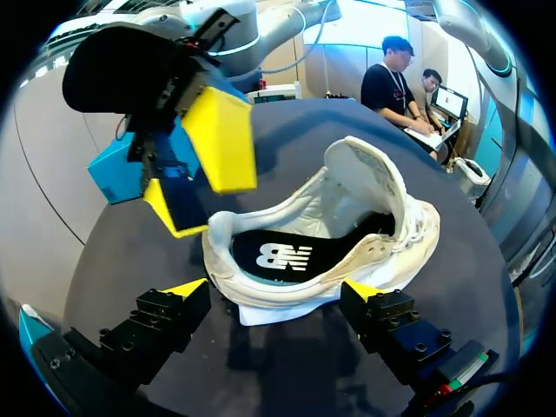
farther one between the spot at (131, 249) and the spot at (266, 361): the spot at (131, 249)
